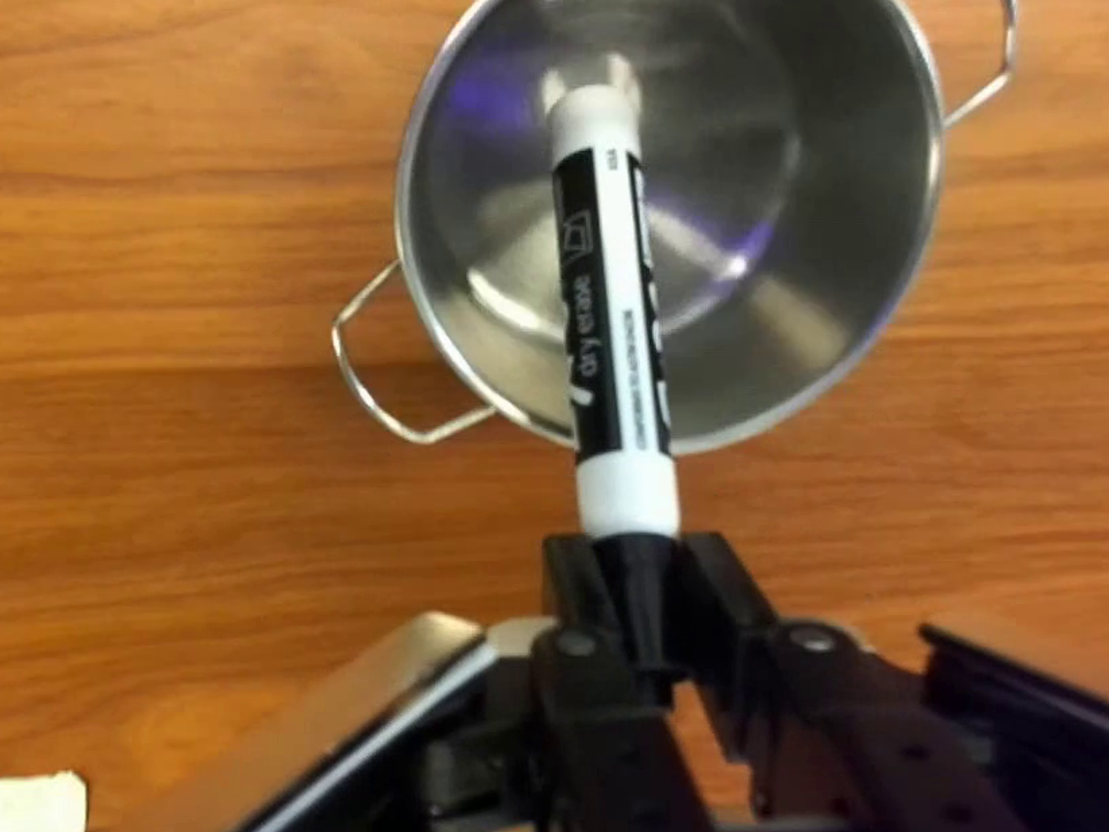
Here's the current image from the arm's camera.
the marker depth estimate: 16 centimetres.
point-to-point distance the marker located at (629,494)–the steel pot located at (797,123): 10 centimetres.
